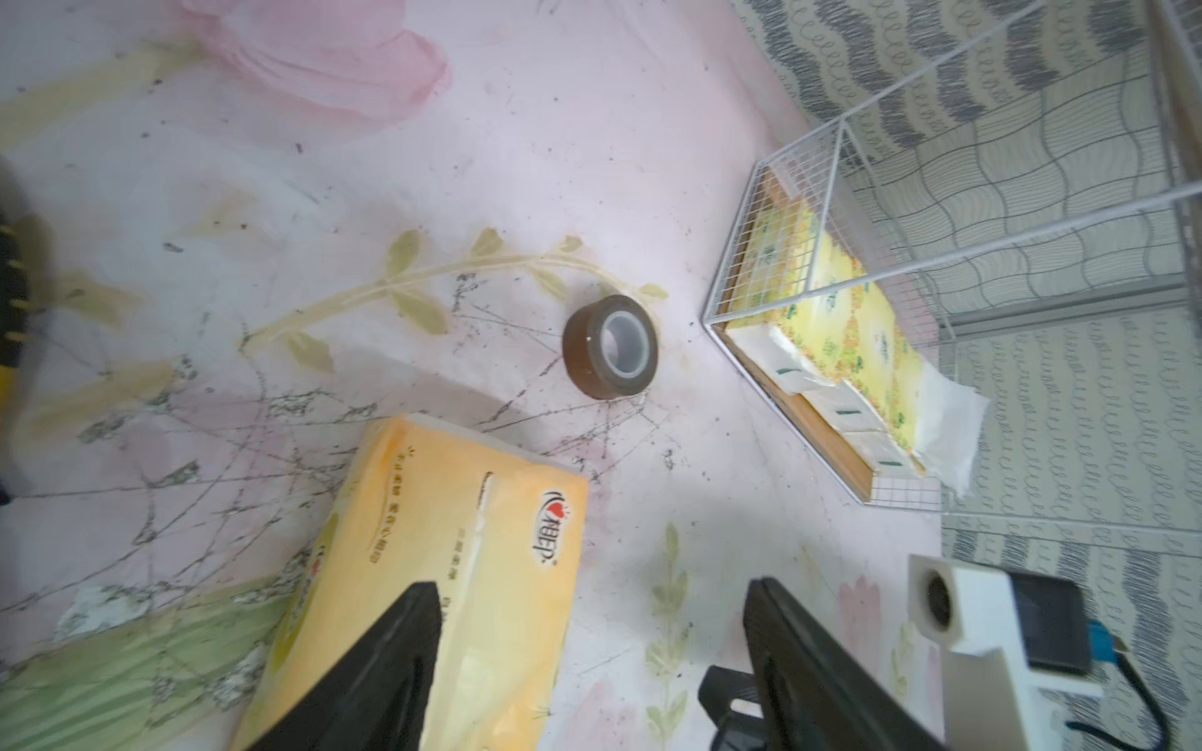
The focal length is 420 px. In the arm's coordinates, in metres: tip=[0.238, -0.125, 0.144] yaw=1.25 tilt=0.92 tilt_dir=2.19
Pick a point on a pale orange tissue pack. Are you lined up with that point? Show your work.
Pale orange tissue pack: at (457, 512)
Going straight down, the gripper lands at: (463, 552)
Offset right in the picture ≈ -0.002 m
Offset up in the picture ≈ 0.013 m
Picture right, in the arm's axes = (cos(yaw), sin(yaw)) = (cos(1.25), sin(1.25)) = (0.315, 0.949)
Picture up, in the arm's axes = (-sin(yaw), cos(yaw)) = (-0.949, 0.315)
Move = offset right × picture right + offset up × picture up = -0.002 × (0.315, 0.949) + 0.013 × (-0.949, 0.315) = (-0.013, 0.002) m
Goal = tip + move = (0.238, -0.125) + (-0.013, 0.002) = (0.225, -0.123) m
Length of the move = √((-0.013)² + 0.002²) = 0.013 m
Lined up (within 0.02 m)? 0.013 < 0.02, so yes
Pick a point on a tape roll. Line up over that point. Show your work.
Tape roll: at (611, 345)
Going straight down, the gripper lands at: (463, 552)
Offset right in the picture ≈ 0.090 m
Offset up in the picture ≈ 0.093 m
Picture right, in the arm's axes = (cos(yaw), sin(yaw)) = (cos(1.25), sin(1.25)) = (0.315, 0.949)
Picture up, in the arm's axes = (-sin(yaw), cos(yaw)) = (-0.949, 0.315)
Move = offset right × picture right + offset up × picture up = 0.090 × (0.315, 0.949) + 0.093 × (-0.949, 0.315) = (-0.060, 0.115) m
Goal = tip + move = (0.238, -0.125) + (-0.060, 0.115) = (0.178, -0.010) m
Length of the move = √((-0.060)² + 0.115²) = 0.130 m
Lined up before the move (within 0.02 m)? 0.130 ≥ 0.02, so no
